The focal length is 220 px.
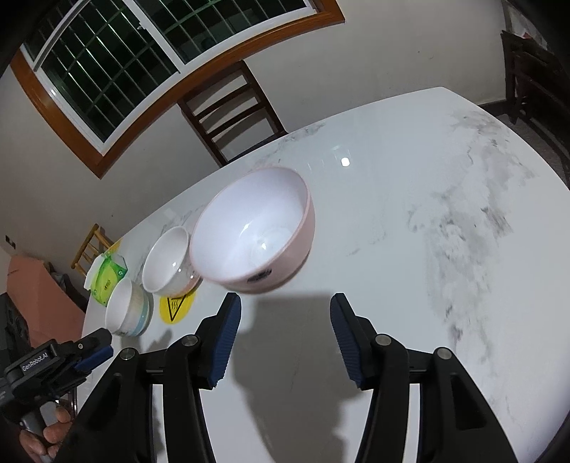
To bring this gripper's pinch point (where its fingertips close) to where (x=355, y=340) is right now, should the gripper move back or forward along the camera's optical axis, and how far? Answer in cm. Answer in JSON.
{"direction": "back", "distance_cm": 5.4}

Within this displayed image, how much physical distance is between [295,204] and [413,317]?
7.33 inches

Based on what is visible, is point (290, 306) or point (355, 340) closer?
point (355, 340)

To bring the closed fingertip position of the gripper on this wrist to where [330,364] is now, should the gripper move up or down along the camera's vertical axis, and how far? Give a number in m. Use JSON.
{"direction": "down", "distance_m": 0.081}

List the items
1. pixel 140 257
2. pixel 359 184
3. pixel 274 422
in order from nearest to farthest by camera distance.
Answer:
pixel 274 422 → pixel 359 184 → pixel 140 257

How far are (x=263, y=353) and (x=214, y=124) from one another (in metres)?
0.997

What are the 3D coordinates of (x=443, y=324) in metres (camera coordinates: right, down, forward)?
(0.148, 0.077, 0.153)

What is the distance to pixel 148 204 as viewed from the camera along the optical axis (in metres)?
1.148

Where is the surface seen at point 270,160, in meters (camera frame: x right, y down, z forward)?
(-0.029, -0.166, 0.427)

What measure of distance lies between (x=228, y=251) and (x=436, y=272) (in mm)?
252

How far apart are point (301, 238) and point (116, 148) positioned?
1.216 m

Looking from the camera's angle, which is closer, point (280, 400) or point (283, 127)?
point (280, 400)

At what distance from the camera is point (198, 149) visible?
983mm

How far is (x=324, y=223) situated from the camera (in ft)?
0.918

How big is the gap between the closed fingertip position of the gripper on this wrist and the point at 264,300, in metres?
0.134

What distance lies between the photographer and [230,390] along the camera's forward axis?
0.677 feet

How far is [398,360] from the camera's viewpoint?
0.060 meters

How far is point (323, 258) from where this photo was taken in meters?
0.253

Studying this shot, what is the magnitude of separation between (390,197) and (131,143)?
1191 mm

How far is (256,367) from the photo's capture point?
21.2 cm

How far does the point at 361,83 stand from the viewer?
2.696 feet

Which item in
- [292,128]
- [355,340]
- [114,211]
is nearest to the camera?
[355,340]

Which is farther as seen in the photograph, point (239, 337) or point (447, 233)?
point (239, 337)

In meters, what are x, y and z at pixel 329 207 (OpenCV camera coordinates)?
(0.062, -0.046, 0.291)

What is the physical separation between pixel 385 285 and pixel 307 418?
0.155 meters

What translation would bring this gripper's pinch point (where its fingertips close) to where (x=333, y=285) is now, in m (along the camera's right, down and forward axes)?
(0.052, 0.011, 0.100)

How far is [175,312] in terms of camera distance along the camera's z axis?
31.2 cm
